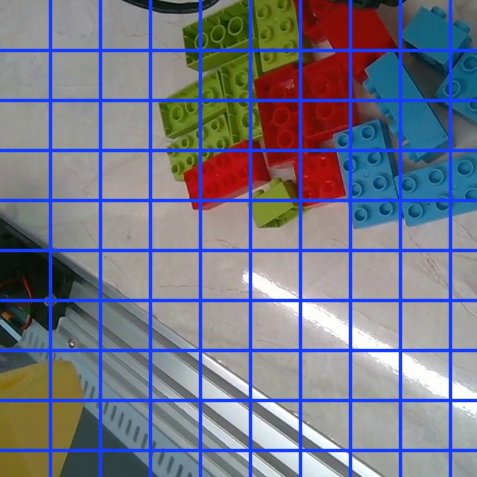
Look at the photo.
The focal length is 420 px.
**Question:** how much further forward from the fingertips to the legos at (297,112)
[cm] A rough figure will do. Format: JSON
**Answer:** {"estimate_cm": 22}

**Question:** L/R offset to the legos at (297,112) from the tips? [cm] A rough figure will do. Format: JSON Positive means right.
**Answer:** {"right_cm": 1}

